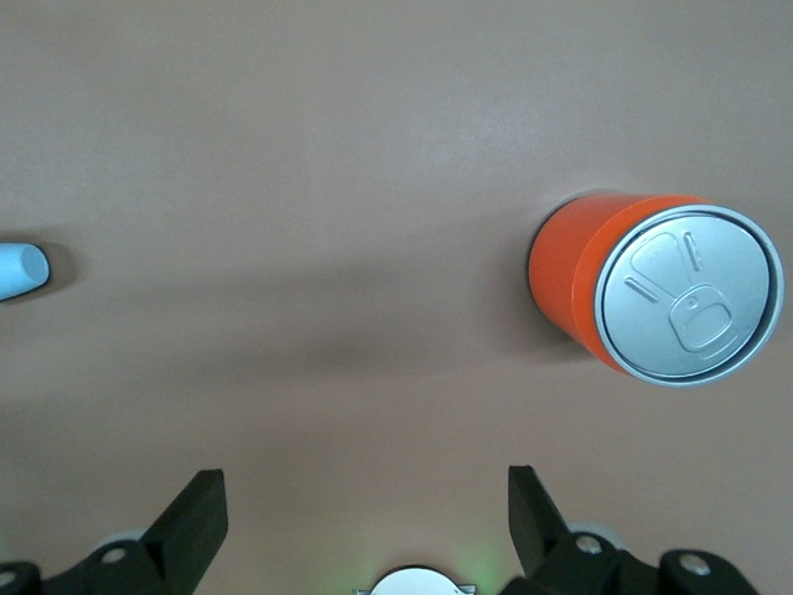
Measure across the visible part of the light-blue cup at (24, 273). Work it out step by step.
Physical size ≈ 5.6 cm
Edges: (24, 244), (24, 291)
Size in pixels = 291 − 244 = 47 px
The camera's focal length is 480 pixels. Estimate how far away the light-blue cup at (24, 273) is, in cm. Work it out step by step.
Distance = focal length × physical size ÷ size in pixels = 480 × 5.6 ÷ 47 = 57.2 cm
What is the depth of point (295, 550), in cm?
70.4
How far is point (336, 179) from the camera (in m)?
0.584
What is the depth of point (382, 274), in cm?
60.9
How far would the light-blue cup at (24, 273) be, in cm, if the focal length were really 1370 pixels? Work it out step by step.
Distance = focal length × physical size ÷ size in pixels = 1370 × 5.6 ÷ 47 = 163.2 cm
